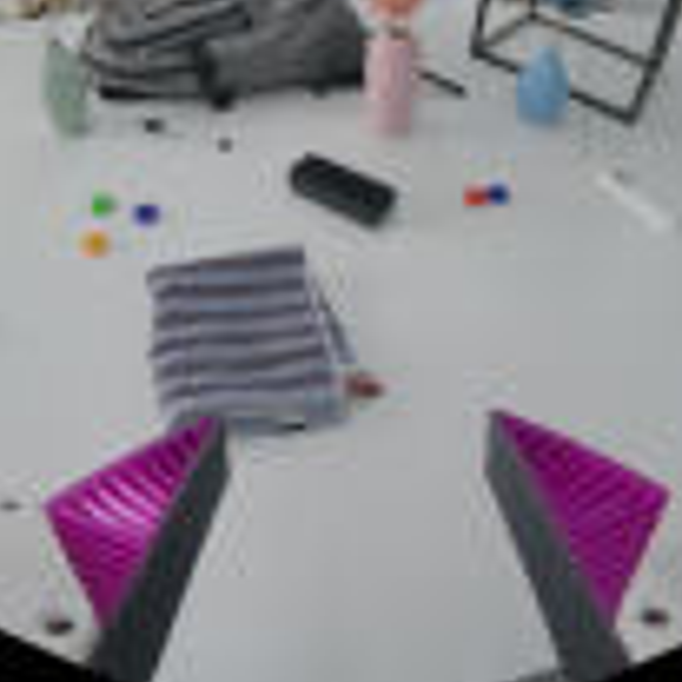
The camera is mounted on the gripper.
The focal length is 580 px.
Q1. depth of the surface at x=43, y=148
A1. 73.2cm

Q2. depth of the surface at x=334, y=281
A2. 61.8cm

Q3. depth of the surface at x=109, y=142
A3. 75.0cm

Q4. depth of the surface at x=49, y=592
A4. 8.1cm

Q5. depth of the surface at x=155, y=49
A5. 75.4cm

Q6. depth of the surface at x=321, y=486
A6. 47.8cm

